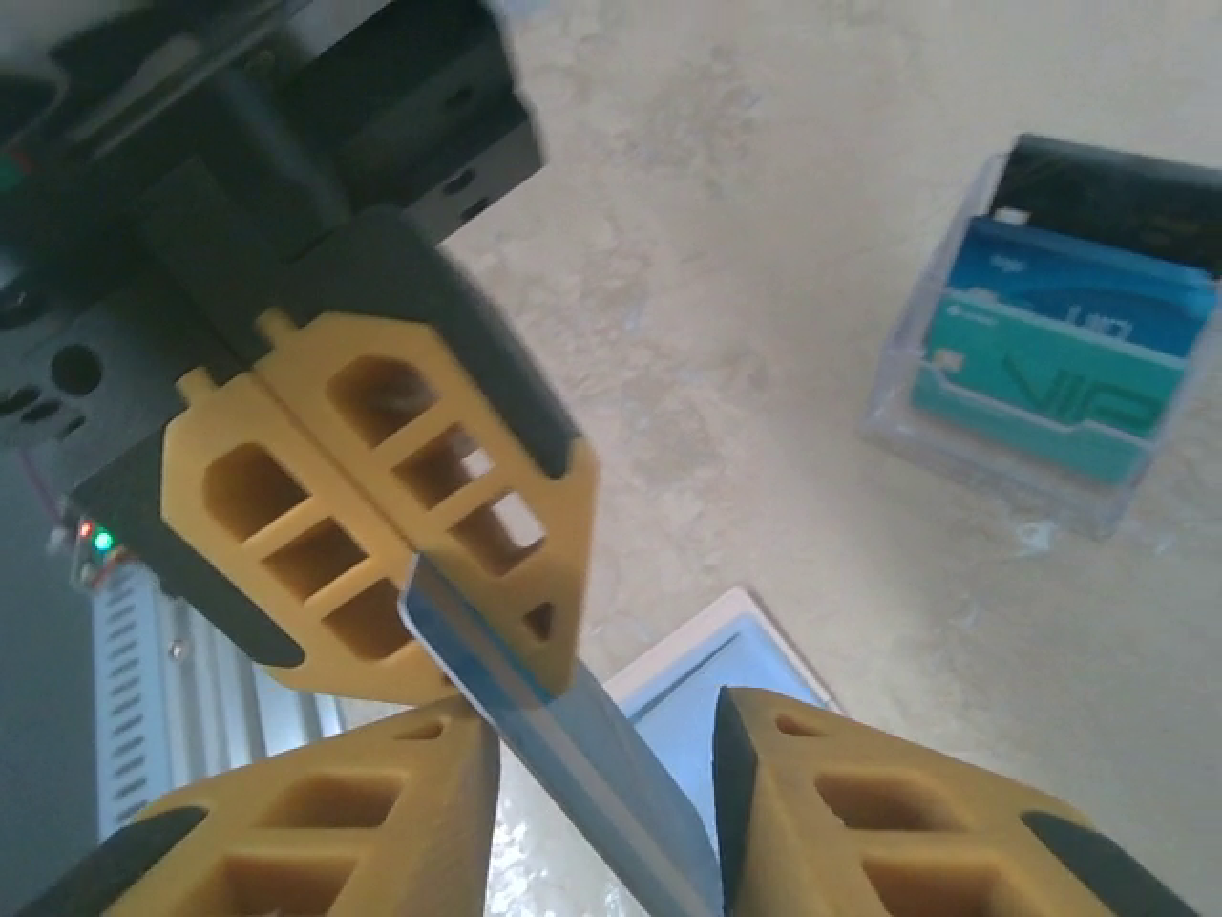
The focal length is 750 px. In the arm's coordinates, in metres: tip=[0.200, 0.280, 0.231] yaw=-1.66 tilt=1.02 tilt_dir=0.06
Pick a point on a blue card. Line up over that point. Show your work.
Blue card: at (573, 755)
Going straight down, the gripper lands at: (653, 758)
Offset right in the picture: about -0.007 m
Offset up in the picture: about -0.003 m
Picture right, in the arm's axes = (cos(yaw), sin(yaw)) = (cos(-1.66), sin(-1.66)) = (-0.089, -0.996)
Picture up, in the arm's axes = (-sin(yaw), cos(yaw)) = (0.996, -0.089)
Move = offset right * picture right + offset up * picture up = -0.007 * (-0.089, -0.996) + (-0.003) * (0.996, -0.089) = (-0.002, 0.007) m
Goal = tip + move = (0.200, 0.280) + (-0.002, 0.007) = (0.198, 0.287) m
Distance to move = sqrt((-0.002)^2 + 0.007^2) = 0.007 m
Lined up already (within 0.02 m)? 0.007 < 0.02, so yes
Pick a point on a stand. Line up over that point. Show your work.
Stand: at (1041, 381)
Going straight down, the gripper lands at: (653, 758)
Offset right in the picture: about 0.129 m
Offset up in the picture: about 0.157 m
Picture right, in the arm's axes = (cos(yaw), sin(yaw)) = (cos(-1.66), sin(-1.66)) = (-0.089, -0.996)
Picture up, in the arm's axes = (-sin(yaw), cos(yaw)) = (0.996, -0.089)
Move = offset right * picture right + offset up * picture up = 0.129 * (-0.089, -0.996) + 0.157 * (0.996, -0.089) = (0.145, -0.142) m
Goal = tip + move = (0.200, 0.280) + (0.145, -0.142) = (0.345, 0.138) m
Distance to move = sqrt(0.145^2 + (-0.142)^2) = 0.203 m
Lined up already (within 0.02 m)? 0.203 >= 0.02, so no
